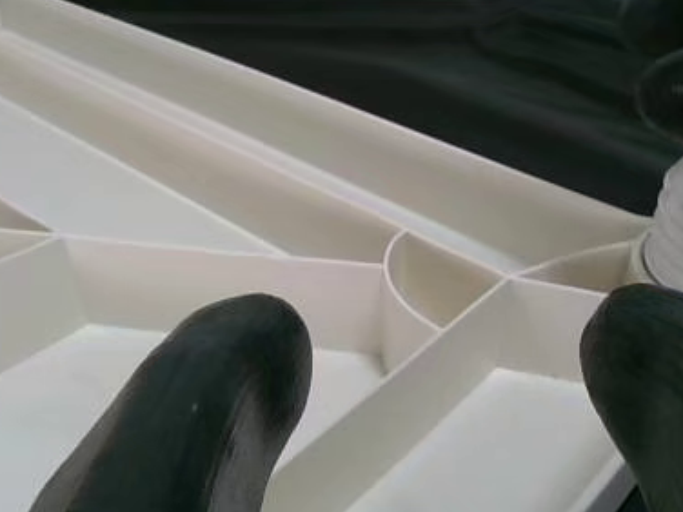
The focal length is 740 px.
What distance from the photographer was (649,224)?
0.196m

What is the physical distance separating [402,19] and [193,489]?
1.282 feet

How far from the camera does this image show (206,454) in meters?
0.064

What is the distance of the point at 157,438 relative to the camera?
0.064 metres

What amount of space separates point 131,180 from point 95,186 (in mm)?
13

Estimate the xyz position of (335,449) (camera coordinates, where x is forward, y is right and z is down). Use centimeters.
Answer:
(14.1, -0.1, 3.8)

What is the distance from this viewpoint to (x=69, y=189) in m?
0.273

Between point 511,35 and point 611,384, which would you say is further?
point 511,35

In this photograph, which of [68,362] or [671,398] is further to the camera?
[68,362]

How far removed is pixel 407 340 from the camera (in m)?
0.174

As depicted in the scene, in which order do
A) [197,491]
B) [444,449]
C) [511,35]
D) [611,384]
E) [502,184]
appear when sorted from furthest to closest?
1. [511,35]
2. [502,184]
3. [444,449]
4. [611,384]
5. [197,491]

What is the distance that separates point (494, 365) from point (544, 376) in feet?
0.040

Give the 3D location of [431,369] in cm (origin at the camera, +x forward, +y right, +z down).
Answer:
(15.8, 2.0, 2.5)

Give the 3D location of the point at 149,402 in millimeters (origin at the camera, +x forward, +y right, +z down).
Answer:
(68, -18, 14)

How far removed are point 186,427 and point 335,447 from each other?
7.9 centimetres

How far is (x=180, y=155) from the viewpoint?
26.9 centimetres

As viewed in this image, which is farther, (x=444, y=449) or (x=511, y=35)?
(x=511, y=35)

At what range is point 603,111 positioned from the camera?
323mm

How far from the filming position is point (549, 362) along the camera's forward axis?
0.568 feet

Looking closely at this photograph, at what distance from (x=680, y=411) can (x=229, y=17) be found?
1.298 ft

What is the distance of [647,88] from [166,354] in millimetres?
120

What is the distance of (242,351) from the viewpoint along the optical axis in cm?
8.1

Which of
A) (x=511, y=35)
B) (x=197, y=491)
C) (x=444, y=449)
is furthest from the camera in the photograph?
(x=511, y=35)
